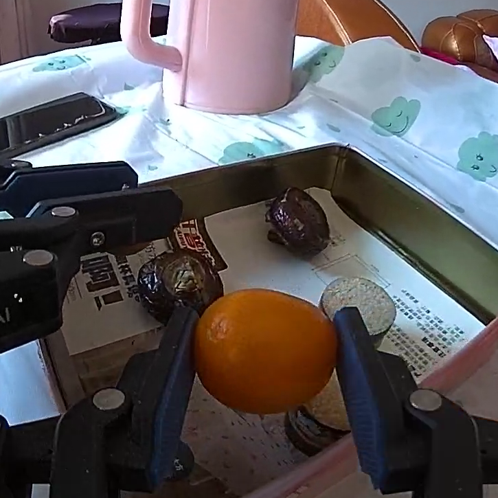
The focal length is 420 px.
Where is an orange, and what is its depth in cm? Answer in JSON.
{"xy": [263, 345], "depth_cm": 9.8}
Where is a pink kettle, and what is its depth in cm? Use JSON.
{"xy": [224, 54], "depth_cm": 37.3}
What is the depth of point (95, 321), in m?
0.181
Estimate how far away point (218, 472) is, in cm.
13.1
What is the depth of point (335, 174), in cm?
27.6
